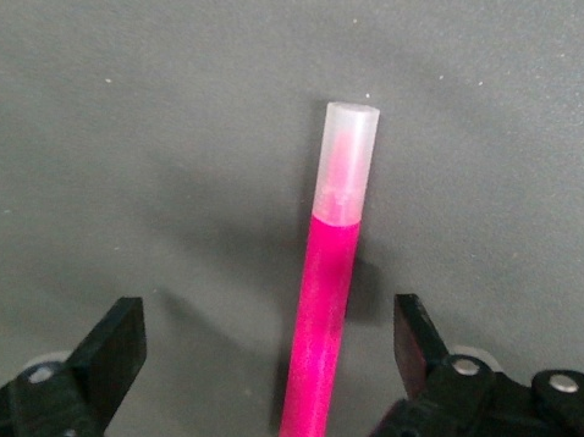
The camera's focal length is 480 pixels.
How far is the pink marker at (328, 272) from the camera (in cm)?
14.3
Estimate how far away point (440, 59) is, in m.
0.134
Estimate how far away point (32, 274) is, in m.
0.163
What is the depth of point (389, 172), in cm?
14.3
